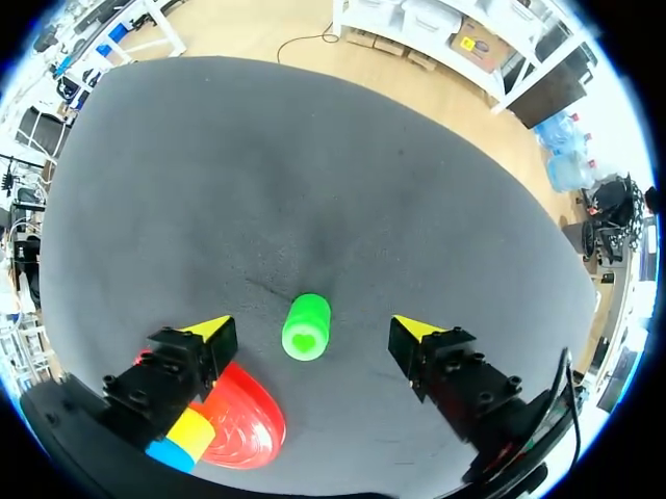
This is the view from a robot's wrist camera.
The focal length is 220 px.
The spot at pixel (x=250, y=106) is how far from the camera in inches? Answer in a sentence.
The range from the camera to the spot at pixel (x=250, y=106) is 6 in.
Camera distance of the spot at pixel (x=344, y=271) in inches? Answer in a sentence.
The depth at the spot at pixel (x=344, y=271) is 6 in.
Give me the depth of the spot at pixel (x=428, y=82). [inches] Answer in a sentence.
In camera coordinates, the spot at pixel (x=428, y=82) has a depth of 34 in.
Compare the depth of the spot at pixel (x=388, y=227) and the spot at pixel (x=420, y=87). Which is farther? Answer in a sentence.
Between the spot at pixel (x=388, y=227) and the spot at pixel (x=420, y=87), the more distant from the lens is the spot at pixel (x=420, y=87).
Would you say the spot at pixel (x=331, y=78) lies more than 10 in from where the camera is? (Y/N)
N
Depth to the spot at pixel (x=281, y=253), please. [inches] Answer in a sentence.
The camera sees the spot at pixel (x=281, y=253) at a depth of 6 in.
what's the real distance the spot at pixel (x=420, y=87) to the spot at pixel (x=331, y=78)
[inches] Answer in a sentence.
A string stretched from the spot at pixel (x=420, y=87) to the spot at pixel (x=331, y=78) would measure 44 in.
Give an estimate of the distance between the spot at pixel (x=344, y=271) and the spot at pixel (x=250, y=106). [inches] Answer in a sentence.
Taking depth into account, the spot at pixel (x=344, y=271) and the spot at pixel (x=250, y=106) are 6 in apart.
